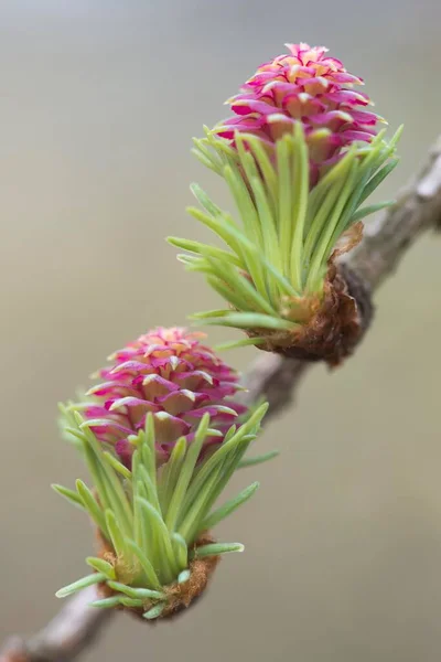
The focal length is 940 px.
Operator: Hey, how wide's the pink larch cone at pixel <162, 392>? Give it in centimeters.
Robot: That'd be about 1 centimetre.
Operator: Camera distance of the female larch flower at pixel <292, 206>? Give it in centimeters.
Robot: It's about 6 centimetres away.
Operator: Need the female larch flower at pixel <292, 206>'s length. Give it in centimeters.
Robot: Around 2 centimetres long.
